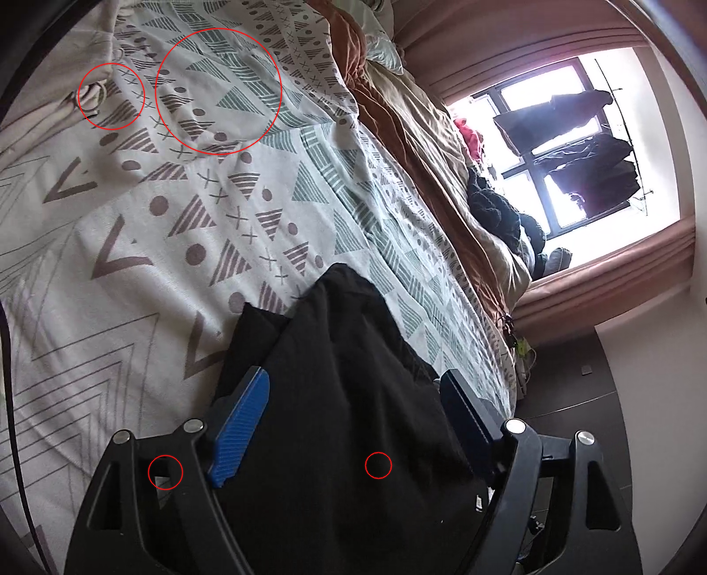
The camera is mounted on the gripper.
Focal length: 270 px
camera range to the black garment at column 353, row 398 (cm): 21.2
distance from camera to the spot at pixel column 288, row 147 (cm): 28.8
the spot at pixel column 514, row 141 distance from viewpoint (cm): 134.8
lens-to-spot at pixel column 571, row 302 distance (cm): 140.6
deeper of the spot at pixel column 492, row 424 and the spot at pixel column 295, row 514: spot at pixel column 295, row 514
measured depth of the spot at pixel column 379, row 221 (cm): 42.2
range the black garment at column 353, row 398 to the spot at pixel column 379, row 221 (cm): 29.6
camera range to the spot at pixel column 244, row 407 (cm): 8.9
